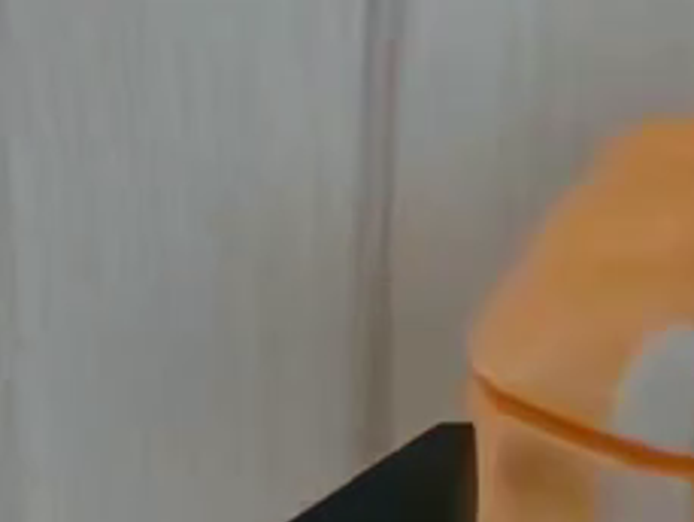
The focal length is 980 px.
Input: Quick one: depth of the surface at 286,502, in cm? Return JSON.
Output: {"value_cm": 15.1}
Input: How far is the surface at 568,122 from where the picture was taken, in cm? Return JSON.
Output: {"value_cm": 13.7}
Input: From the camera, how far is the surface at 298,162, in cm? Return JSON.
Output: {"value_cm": 14.4}
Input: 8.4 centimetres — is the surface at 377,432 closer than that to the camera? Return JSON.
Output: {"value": false}
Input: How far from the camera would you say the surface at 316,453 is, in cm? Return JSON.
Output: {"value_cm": 14.9}
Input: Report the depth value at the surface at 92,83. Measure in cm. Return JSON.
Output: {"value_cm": 14.8}
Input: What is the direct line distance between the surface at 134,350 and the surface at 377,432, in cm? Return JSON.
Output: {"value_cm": 3.6}
